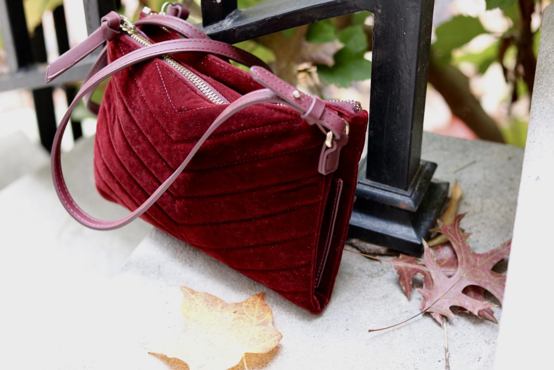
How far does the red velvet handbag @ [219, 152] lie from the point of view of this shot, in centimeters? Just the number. 60.8
